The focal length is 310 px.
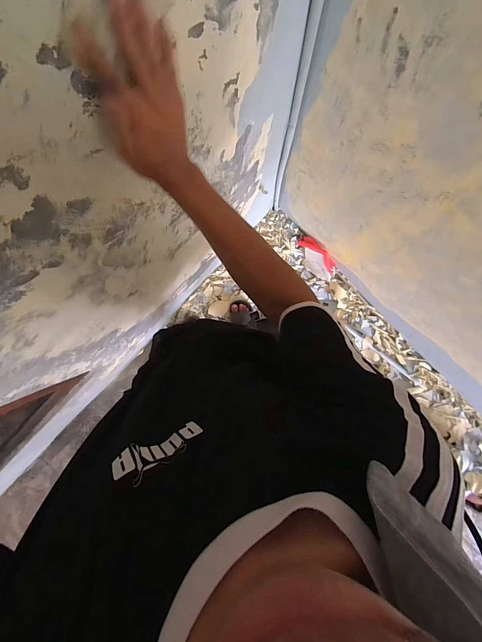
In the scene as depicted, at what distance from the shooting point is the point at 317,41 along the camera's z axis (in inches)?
19.03

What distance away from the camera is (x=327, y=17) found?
44.2 cm

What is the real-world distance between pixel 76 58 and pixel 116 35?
3.9 cm

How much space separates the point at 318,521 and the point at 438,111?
0.54 metres

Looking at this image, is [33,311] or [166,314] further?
[166,314]

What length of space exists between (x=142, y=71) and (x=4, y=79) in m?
0.12

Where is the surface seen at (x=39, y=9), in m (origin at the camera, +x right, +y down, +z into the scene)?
(-0.140, -0.216, 0.210)

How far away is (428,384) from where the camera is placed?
142.7 centimetres

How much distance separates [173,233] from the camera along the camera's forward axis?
27.76 inches

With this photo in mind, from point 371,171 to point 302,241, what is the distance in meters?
0.71

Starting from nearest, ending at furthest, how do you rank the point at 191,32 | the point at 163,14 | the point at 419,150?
the point at 163,14, the point at 191,32, the point at 419,150

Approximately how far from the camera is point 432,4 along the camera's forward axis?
0.34 m

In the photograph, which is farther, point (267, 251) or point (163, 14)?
point (267, 251)

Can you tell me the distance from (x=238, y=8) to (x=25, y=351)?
24.72 inches

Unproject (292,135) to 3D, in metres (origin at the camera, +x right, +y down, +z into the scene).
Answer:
(0.128, -0.468, 0.767)

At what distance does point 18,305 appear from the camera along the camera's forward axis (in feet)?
1.51

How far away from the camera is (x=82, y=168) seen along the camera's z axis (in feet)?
1.15

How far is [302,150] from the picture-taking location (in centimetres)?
80.2

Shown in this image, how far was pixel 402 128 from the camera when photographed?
1.652ft

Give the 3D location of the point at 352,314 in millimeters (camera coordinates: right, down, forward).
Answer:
(517, -35, 1438)

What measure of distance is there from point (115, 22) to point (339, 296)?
1.30m

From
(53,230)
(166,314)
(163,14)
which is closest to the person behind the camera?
(163,14)
